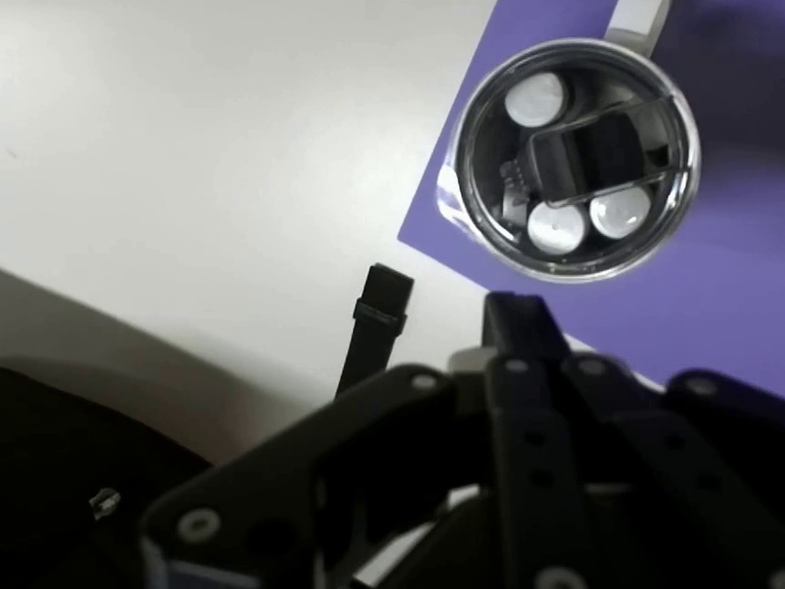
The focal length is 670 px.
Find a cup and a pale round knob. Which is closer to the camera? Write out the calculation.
Cup: pixel (500, 175), depth ≈ 24.7 cm
Pale round knob: pixel (618, 209), depth ≈ 21.6 cm
Compare the depths: 21.6 < 24.7
Closer to the camera: pale round knob
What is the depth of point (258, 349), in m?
0.438
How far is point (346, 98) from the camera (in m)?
0.371
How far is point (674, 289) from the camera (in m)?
0.328
